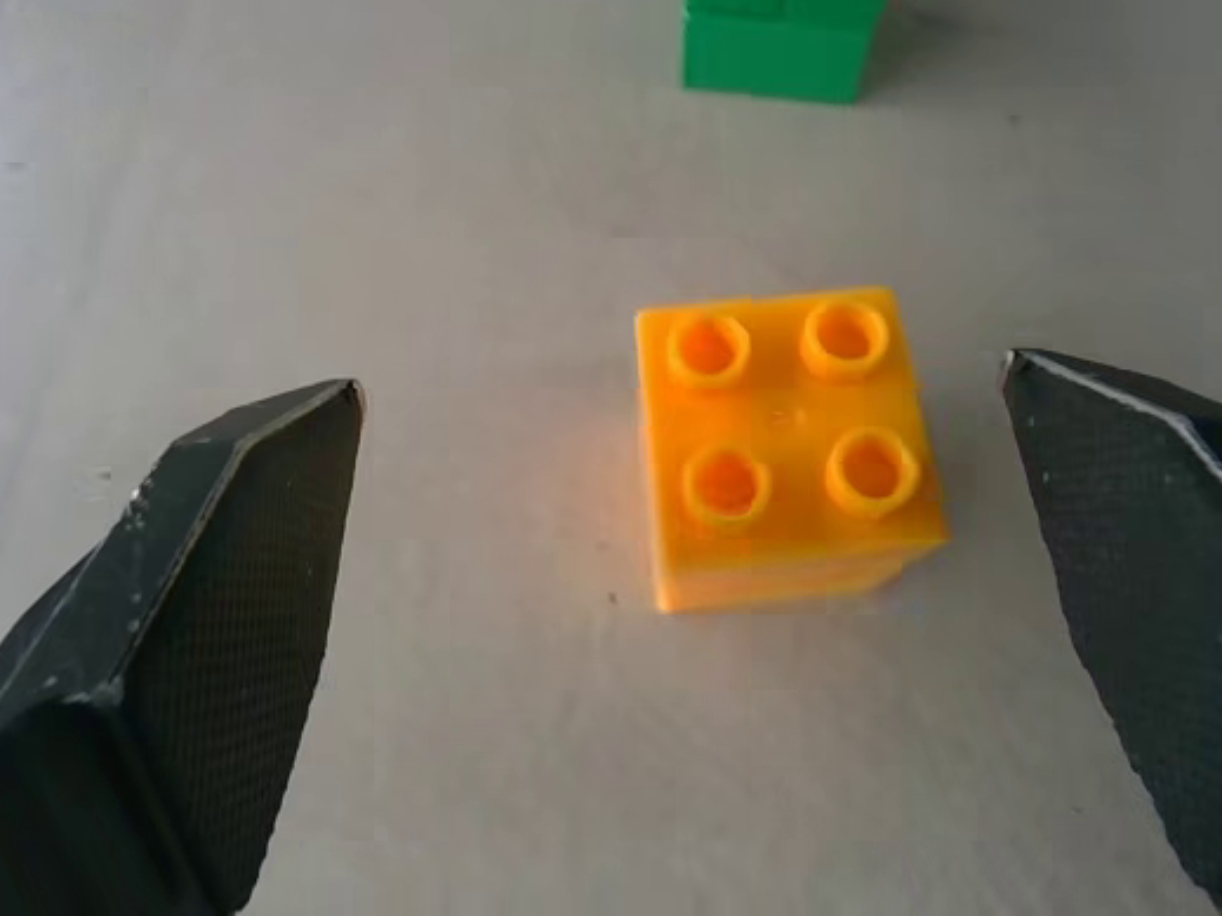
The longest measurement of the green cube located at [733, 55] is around 3.0cm.
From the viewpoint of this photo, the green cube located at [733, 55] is 15.8cm away.
